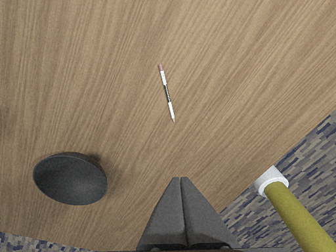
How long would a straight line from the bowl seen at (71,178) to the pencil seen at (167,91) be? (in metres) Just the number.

0.364

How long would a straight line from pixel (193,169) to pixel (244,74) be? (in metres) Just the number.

0.276

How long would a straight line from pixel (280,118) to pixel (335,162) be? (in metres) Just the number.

1.878

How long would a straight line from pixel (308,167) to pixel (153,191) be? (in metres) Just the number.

1.847

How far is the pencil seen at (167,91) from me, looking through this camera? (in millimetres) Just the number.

331

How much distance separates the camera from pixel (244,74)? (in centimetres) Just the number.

32.7

